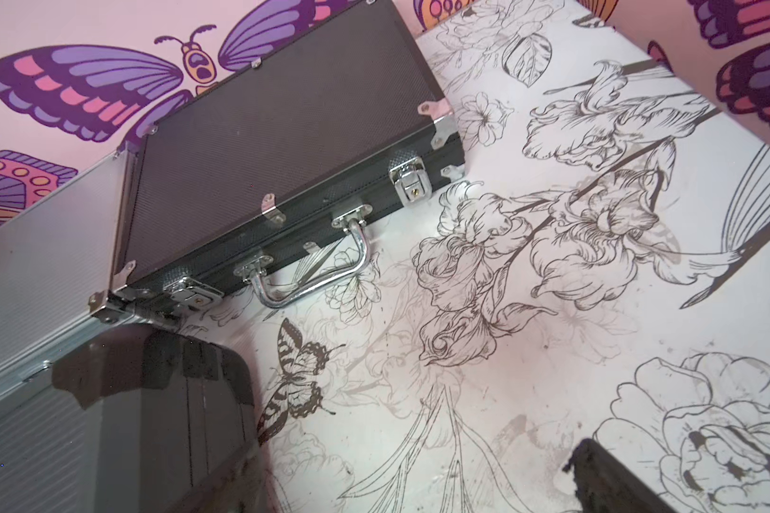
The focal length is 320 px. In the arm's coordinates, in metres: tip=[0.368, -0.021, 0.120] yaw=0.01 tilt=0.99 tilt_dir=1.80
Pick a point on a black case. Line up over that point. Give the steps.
Black case: pixel (303, 131)
Going straight down, the gripper lands at: (475, 461)
Offset right in the image: about -0.113 m
Offset up in the image: about 0.221 m
Image right, in the arm's axes = (cos(yaw), sin(yaw)) = (cos(0.01), sin(0.01)) = (1.000, 0.010)
Image up, in the arm's axes = (-sin(yaw), cos(yaw)) = (-0.010, 1.000)
Move = offset right * image right + offset up * image up = -0.113 * (1.000, 0.010) + 0.221 * (-0.010, 1.000) = (-0.115, 0.220) m
New position = tip + move = (0.368, -0.021) + (-0.115, 0.220) = (0.253, 0.199) m
Distance to move = sqrt((-0.115)^2 + 0.220^2) = 0.248 m
Lined up before the move (within 0.02 m)? 0.248 >= 0.02, so no
